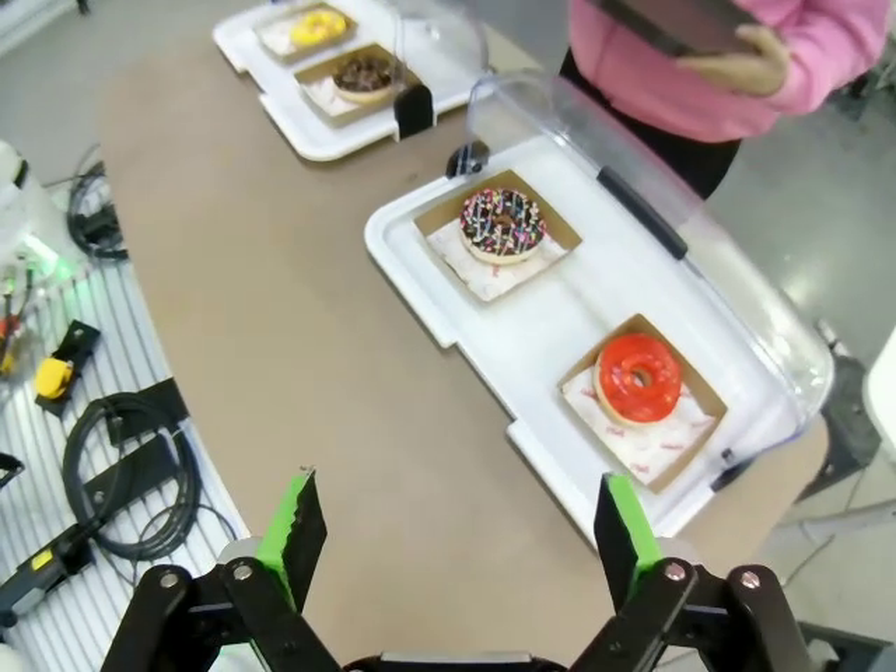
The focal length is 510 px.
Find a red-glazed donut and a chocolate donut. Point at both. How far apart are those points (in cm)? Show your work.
Red-glazed donut: pixel (636, 371), depth ≈ 48.7 cm
Chocolate donut: pixel (501, 224), depth ≈ 53.5 cm
Offset in the image plane ≈ 20.4 cm
Depth offset = 53.5 - 48.7 = 4.8 cm
Distance = √(offset in the image plane² + depth offset²) = √(20.4² + 4.8²) = 21.0 cm
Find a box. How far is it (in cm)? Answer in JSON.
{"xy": [714, 409], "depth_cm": 47.7}
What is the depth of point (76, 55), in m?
2.060
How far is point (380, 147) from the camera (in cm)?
62.6
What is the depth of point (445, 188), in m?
0.569
